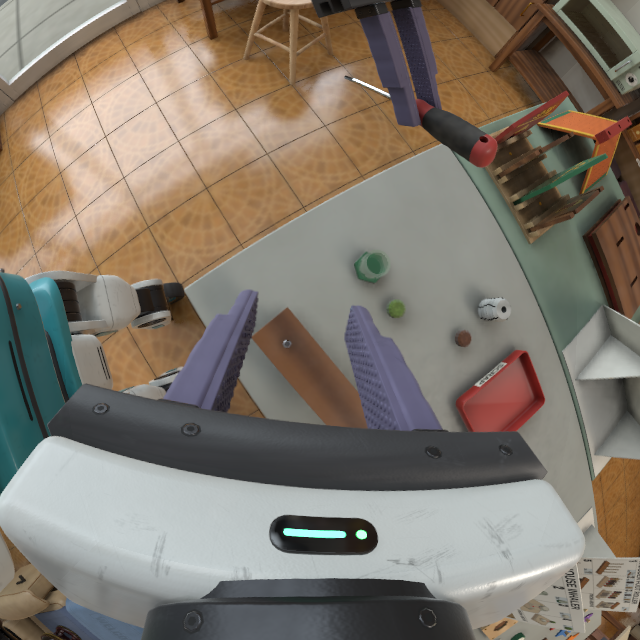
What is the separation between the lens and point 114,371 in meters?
1.211

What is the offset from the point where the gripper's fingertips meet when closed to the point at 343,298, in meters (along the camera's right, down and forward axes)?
(0.048, -0.030, 0.298)

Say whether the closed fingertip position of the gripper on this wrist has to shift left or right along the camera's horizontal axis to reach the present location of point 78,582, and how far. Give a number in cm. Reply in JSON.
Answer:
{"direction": "left", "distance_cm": 3.4}

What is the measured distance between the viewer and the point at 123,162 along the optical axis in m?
1.202

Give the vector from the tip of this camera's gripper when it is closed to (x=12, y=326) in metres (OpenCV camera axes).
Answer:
(-0.303, 0.010, 0.021)

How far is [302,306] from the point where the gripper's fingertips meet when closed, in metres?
0.292

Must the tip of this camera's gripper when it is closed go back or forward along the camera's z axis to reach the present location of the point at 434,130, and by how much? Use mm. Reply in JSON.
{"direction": "forward", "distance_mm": 58}

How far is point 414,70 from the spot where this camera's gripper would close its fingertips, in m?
0.274

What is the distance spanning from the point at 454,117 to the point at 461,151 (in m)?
0.036

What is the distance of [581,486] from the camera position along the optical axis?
0.579m

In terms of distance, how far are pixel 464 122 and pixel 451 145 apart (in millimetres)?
27

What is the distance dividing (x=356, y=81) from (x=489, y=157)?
0.181m

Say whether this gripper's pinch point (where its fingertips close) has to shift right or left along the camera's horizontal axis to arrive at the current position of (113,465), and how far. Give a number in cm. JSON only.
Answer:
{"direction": "left", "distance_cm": 2.9}

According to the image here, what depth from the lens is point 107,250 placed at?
1203 mm

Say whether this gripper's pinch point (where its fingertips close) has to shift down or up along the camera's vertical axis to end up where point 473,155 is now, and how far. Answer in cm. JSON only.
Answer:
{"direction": "up", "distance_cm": 14.7}

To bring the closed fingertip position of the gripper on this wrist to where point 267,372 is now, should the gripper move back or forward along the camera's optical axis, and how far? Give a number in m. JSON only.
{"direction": "forward", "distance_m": 0.286}

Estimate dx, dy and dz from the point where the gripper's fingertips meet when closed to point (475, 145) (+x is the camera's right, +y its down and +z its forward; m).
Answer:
(0.151, -0.154, 0.034)

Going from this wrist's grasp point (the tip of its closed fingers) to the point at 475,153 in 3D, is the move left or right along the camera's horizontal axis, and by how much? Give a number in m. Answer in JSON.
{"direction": "right", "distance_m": 0.152}

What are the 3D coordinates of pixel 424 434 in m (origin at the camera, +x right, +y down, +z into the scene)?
(0.028, 0.030, 0.080)

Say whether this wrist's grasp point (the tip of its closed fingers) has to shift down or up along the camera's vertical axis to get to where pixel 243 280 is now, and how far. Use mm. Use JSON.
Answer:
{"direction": "up", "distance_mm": 57}
